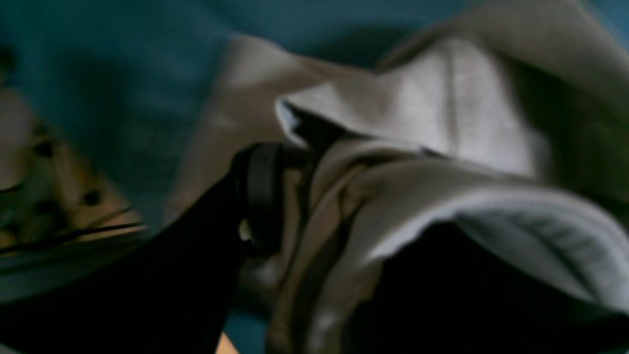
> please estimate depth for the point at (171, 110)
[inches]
About 7.8in from the camera.
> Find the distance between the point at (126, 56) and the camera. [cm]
That's 20.7cm.
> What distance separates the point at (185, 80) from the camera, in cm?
About 19.4cm.
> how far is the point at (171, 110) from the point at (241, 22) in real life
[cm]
Estimated: 8.0cm.
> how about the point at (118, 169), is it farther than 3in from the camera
yes
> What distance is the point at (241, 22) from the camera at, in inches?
7.1in or so.
